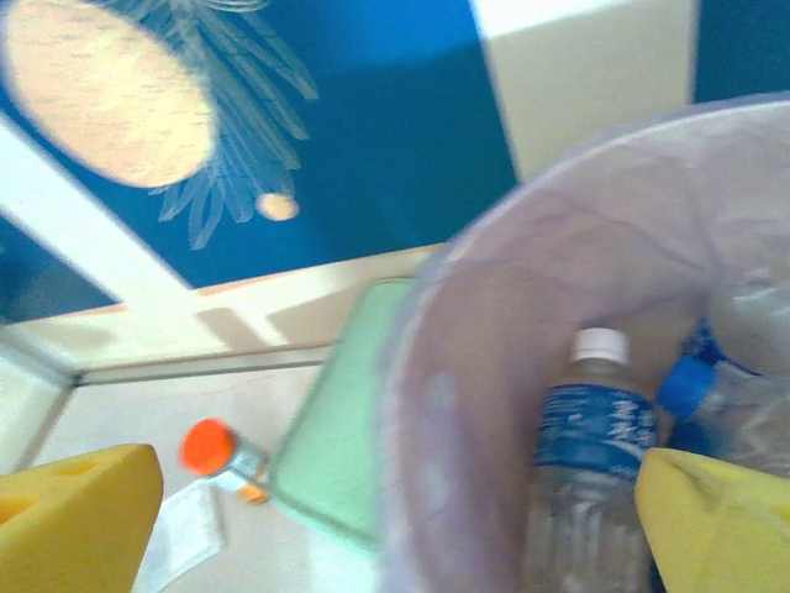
Depth reading at the white-capped bottle located at column 599, row 426?
a: 25.4cm
b: 40.7cm
a

Lateral offset, tool tip to the white-capped bottle located at column 599, row 426?
a: 10.6cm to the left
b: 10.6cm to the right
b

Left or right: where is the orange-capped jar relative to the jaws?
a: right
b: left
b

What forward distance along the approach axis separates the fingertips from the orange-capped jar?
a: 13.5cm
b: 27.2cm
b

